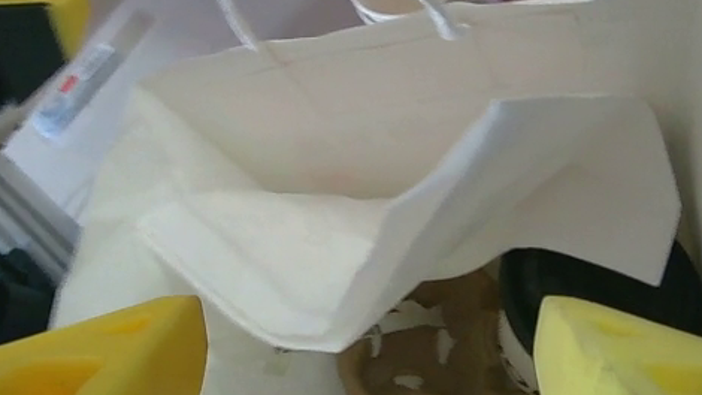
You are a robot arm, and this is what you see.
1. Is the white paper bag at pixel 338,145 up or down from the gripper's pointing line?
You'd move down.
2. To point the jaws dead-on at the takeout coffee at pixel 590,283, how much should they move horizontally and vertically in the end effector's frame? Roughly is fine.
The gripper should go 9 centimetres right and 10 centimetres down.
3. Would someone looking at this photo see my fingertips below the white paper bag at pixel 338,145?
Yes.
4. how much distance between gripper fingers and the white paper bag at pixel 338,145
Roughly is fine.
roughly 16 centimetres
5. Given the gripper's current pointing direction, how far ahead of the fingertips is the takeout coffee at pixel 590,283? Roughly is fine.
12 centimetres.
